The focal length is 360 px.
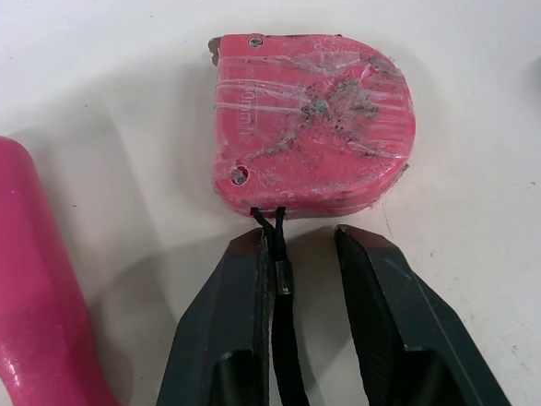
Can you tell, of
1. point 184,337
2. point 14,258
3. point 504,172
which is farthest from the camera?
point 504,172

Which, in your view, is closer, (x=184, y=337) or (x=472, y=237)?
(x=184, y=337)

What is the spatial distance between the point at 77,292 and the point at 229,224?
0.143 feet

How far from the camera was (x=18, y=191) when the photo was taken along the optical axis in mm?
94

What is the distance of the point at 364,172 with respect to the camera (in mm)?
93

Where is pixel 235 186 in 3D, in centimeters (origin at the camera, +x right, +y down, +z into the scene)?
(-0.9, -0.4, 9.3)

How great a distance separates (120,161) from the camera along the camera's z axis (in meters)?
0.12

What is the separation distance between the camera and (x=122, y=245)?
0.10 meters

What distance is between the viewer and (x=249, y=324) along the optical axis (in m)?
0.06

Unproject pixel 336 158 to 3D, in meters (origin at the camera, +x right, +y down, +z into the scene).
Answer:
(0.017, -0.012, 0.095)

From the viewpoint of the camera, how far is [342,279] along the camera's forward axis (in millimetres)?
99

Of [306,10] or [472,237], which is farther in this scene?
[306,10]

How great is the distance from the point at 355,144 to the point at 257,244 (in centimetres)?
3.9

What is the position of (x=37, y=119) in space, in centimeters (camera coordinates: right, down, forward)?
(-8.0, -2.9, 12.3)

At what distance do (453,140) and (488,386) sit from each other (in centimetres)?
7.9

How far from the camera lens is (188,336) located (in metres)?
0.06

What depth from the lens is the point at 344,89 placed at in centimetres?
10.3

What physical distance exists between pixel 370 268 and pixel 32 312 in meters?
0.08

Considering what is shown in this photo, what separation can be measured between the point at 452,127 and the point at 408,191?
0.091ft

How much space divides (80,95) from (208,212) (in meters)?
0.07

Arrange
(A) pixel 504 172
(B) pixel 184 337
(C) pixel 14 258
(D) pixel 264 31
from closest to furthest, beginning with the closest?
1. (B) pixel 184 337
2. (C) pixel 14 258
3. (A) pixel 504 172
4. (D) pixel 264 31

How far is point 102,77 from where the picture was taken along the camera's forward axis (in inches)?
5.07

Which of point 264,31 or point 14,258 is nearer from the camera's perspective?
point 14,258
